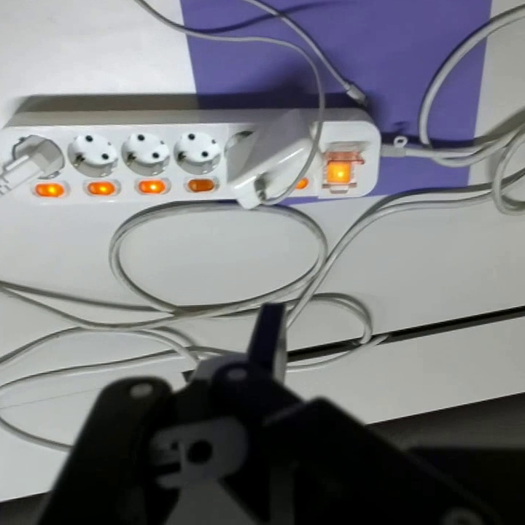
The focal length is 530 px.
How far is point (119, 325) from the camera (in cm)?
59.1
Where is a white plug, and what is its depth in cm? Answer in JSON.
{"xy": [279, 144], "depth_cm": 39.4}
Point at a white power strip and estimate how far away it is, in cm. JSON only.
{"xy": [159, 157], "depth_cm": 46.7}
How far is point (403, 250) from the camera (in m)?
0.59
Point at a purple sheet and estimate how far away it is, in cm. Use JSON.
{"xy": [389, 39], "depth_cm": 45.7}
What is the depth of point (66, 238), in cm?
52.1
